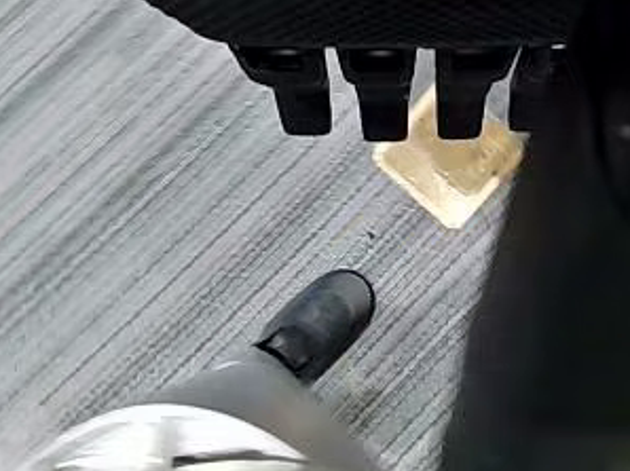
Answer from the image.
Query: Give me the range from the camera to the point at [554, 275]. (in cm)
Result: 5.7
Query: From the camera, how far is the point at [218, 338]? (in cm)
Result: 60.9
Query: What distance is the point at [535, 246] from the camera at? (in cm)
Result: 5.9
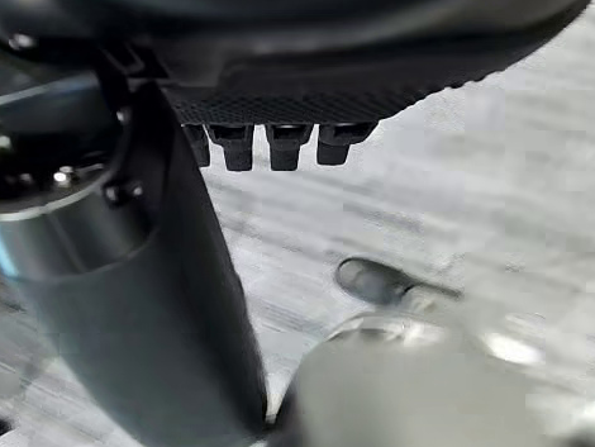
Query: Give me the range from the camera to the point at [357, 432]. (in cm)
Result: 8.3
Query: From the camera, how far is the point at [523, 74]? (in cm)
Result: 56.9
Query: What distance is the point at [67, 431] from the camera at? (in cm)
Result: 73.4
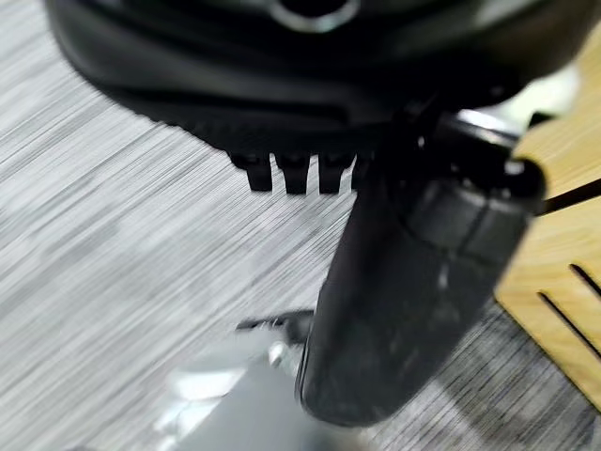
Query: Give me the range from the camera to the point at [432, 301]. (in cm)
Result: 5.4
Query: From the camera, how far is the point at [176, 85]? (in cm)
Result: 4.6
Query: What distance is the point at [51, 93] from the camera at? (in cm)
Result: 65.1
